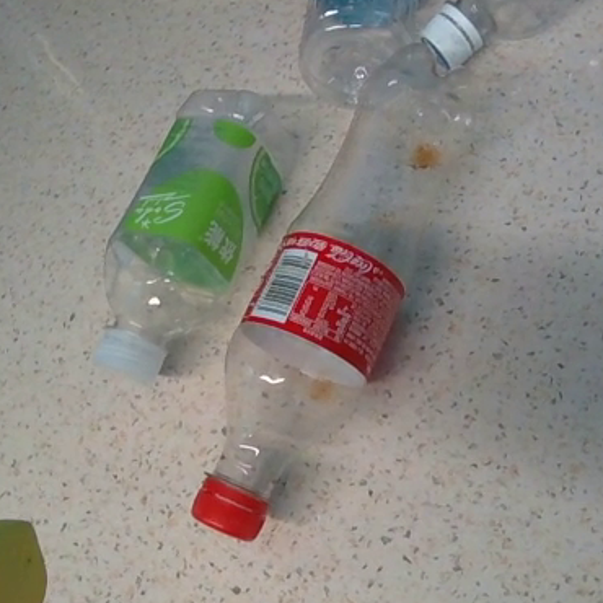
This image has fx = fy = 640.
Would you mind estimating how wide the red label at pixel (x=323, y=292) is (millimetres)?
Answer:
about 57 millimetres
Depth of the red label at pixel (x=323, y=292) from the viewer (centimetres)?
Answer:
about 26 centimetres
